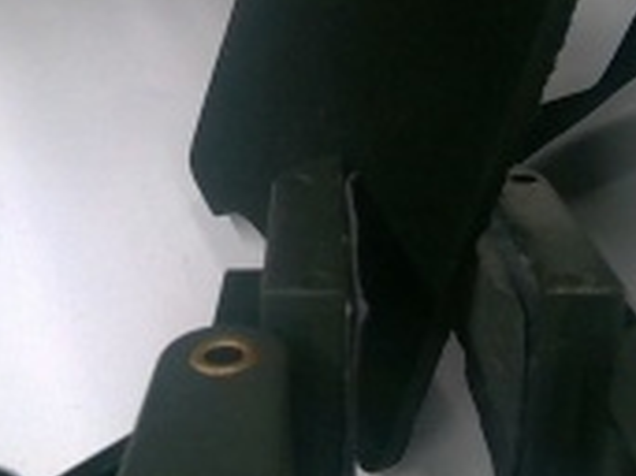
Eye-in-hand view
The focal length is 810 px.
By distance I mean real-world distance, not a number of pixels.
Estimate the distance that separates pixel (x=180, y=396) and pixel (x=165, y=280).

The distance of pixel (x=180, y=396) from pixel (x=165, y=280) is about 0.089 m.

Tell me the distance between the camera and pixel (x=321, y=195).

From where the picture was taken, pixel (x=321, y=195) is about 0.091 m away.

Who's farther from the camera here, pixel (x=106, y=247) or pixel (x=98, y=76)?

Of pixel (x=106, y=247) and pixel (x=98, y=76), the more remote from the camera is pixel (x=98, y=76).

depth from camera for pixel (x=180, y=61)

Measured from the camera, pixel (x=180, y=61) is 0.178 m away.

